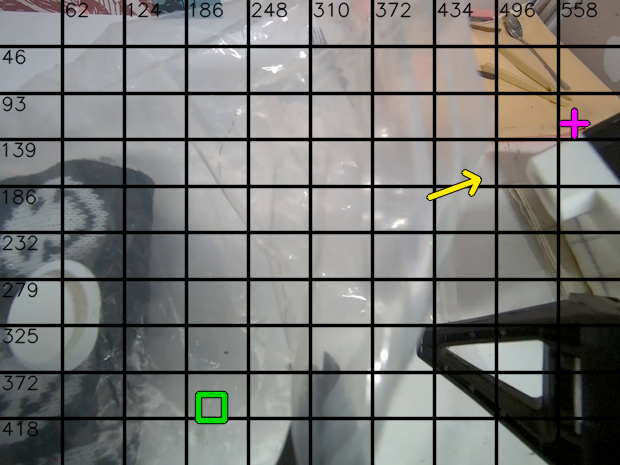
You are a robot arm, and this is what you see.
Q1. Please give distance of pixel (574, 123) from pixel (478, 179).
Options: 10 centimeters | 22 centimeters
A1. 22 centimeters

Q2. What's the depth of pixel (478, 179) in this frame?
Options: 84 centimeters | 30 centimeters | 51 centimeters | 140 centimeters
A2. 30 centimeters

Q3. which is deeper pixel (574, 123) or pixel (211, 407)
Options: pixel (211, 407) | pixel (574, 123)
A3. pixel (574, 123)

